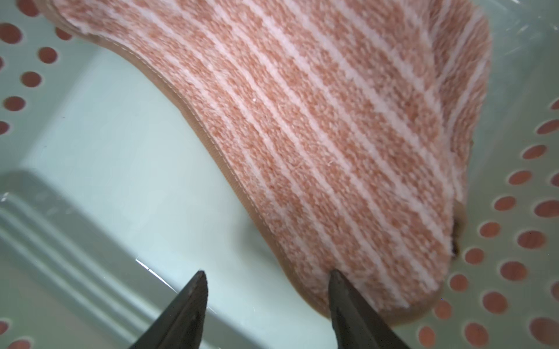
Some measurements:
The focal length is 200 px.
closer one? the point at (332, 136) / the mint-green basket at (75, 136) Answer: The point at (332, 136).
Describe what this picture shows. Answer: A striped, fluffy cloth lies in a plastic basket with holes in its sides, with two dark gripper fingertips at the bottom of the view.
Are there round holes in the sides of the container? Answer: Yes, the sides have rows of round holes.
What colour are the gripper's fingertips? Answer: The gripper's fingertips are black.
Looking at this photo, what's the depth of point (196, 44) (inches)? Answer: 4.3in.
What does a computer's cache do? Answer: A cache keeps recently or often used data close at hand so that it can be reached faster.
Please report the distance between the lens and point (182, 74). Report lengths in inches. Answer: 4.5in.
